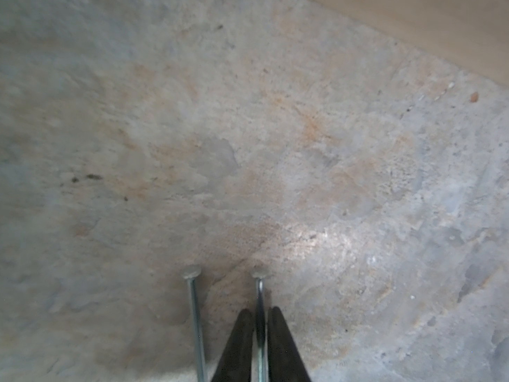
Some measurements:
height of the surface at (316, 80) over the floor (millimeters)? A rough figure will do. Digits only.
0
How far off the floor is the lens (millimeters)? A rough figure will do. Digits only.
81
